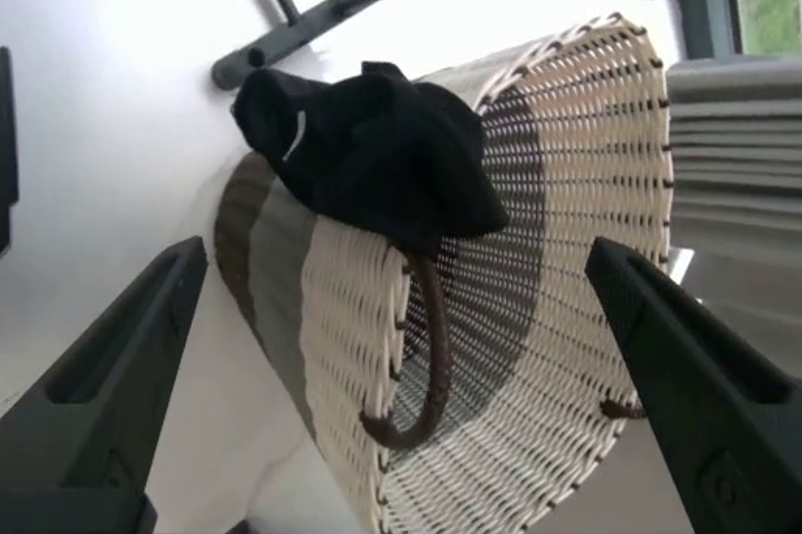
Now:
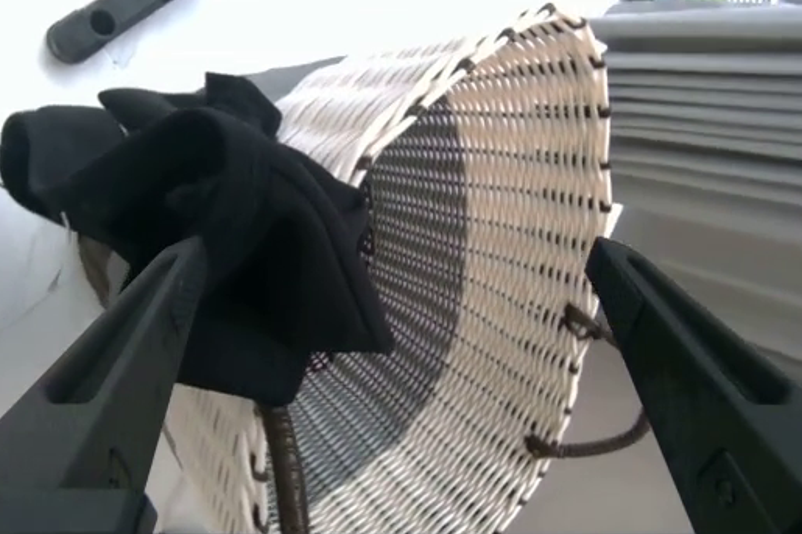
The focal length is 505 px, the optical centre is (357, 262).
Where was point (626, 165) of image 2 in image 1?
[695, 208]
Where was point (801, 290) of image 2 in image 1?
out of view
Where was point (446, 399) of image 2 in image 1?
[524, 377]
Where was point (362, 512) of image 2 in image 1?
[446, 469]
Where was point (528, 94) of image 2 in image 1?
[599, 96]
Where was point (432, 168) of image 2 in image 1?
[514, 172]
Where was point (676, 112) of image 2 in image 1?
[742, 155]
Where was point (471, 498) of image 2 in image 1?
[549, 457]
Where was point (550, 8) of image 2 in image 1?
[617, 16]
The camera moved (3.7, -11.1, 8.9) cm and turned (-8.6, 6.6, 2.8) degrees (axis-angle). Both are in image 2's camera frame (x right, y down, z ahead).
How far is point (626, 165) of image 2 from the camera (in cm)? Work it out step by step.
In image 1: (695, 208)
Lens distortion: small
Corrected for the turn = (695, 208) rotated by (8.6, -6.6, -2.8) degrees = (620, 121)
Parallax in y = 121 - 165 = -44 px
Pixels from centre = 121 - 262 = -141 px
Depth = (focal length * move down - pixels from centre * move ahead) / parallax = (505 * (-11.1) - (-141) * 8.9) / (-44) = (-5605.5 - (-1254.9)) / (-44) = -4350.6 / (-44) = 98.9 cm
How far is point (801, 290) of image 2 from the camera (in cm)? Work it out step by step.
In image 1: out of view, so can't triangulate
Depth: about 94.2 cm
